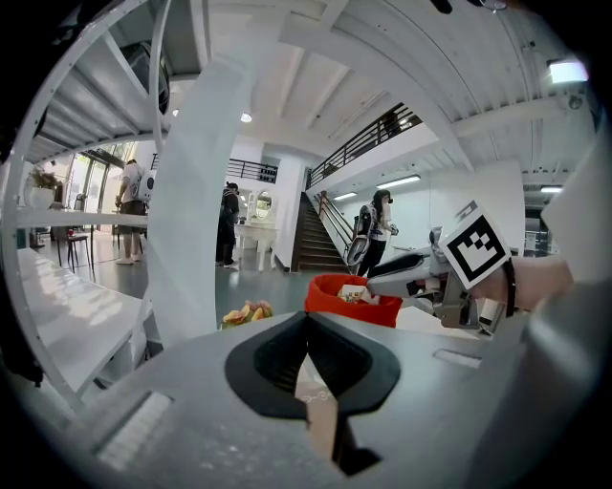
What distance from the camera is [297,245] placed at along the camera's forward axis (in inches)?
104.78

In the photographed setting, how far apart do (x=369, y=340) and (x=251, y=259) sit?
327.7cm

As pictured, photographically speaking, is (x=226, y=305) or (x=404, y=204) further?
(x=404, y=204)

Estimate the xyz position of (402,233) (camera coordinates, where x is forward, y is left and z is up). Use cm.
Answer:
(316.0, -238.1, 21.3)

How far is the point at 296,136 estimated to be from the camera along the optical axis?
17.096 feet

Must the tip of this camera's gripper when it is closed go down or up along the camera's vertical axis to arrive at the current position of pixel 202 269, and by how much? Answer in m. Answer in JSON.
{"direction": "down", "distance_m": 0.058}

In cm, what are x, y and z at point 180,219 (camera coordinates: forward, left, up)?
(39.8, 42.6, 7.8)

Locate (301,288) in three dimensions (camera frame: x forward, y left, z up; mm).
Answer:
(1998, 52, -670)

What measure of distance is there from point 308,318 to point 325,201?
4.969 m

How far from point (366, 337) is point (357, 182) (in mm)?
4415

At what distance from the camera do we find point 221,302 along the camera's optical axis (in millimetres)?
1293

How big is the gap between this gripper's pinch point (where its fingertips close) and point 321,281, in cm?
21.6

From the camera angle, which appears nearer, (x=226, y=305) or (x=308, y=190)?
(x=226, y=305)

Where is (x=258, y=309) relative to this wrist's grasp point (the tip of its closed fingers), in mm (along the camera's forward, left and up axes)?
(93, 79, -51)

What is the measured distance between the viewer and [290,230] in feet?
8.807

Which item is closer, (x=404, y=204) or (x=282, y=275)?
(x=282, y=275)

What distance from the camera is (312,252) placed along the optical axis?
338.4cm

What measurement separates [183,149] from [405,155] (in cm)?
301.7

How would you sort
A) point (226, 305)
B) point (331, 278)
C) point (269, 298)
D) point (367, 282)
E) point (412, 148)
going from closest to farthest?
point (367, 282) → point (331, 278) → point (226, 305) → point (269, 298) → point (412, 148)

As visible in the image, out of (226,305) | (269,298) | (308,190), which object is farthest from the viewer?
(308,190)

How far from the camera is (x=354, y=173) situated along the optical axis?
3327 mm

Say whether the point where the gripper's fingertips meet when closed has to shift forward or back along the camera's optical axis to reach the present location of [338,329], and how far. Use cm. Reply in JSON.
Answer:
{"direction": "back", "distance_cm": 3.3}

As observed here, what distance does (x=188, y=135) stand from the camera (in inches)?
14.08

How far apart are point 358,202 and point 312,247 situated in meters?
2.308

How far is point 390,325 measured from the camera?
0.649ft

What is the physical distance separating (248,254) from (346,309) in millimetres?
3563

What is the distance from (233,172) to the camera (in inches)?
195.77
